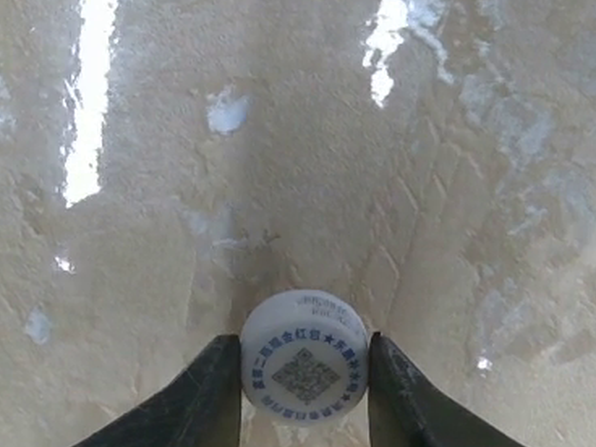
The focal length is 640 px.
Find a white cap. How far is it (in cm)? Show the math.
Pixel: (305, 373)
Edges: (304, 290), (304, 425)
Span in the image = 425 - 290 = 135 px
Real span ≈ 3.0 cm
Distance = focal length * real span / span in the image = 640 * 3.0 / 135 = 14.2 cm
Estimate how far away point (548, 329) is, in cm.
16.4
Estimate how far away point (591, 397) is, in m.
0.17
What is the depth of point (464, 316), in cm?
16.1
